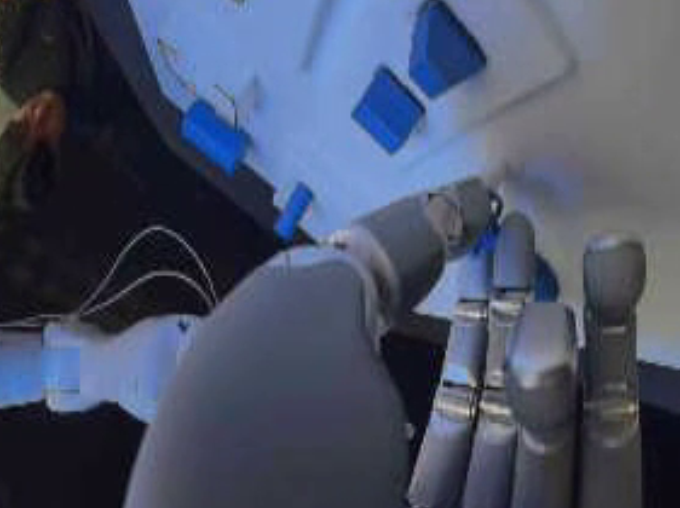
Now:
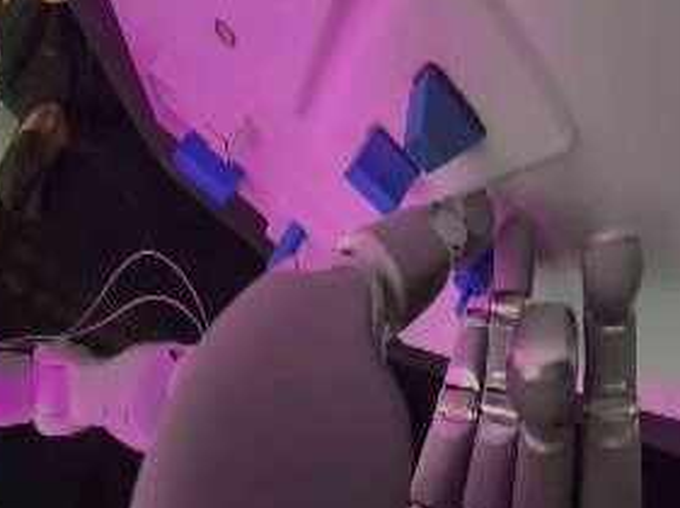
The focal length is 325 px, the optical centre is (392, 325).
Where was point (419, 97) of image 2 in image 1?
[423, 28]
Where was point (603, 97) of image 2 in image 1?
[597, 22]
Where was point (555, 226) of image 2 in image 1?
[557, 160]
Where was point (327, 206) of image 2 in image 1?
[334, 162]
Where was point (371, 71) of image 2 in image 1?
[376, 13]
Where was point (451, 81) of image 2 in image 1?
[452, 11]
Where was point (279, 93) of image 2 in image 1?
[286, 44]
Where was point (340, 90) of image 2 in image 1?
[345, 36]
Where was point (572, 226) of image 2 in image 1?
[574, 159]
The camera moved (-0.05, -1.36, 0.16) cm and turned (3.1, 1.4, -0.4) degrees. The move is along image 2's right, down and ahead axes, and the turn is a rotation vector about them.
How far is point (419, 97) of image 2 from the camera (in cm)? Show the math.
In image 1: (423, 28)
Lens distortion: too large to triangulate
Depth ≈ 8.0 cm
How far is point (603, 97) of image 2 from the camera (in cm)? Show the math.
In image 1: (597, 22)
Lens distortion: too large to triangulate
Depth ≈ 6.2 cm
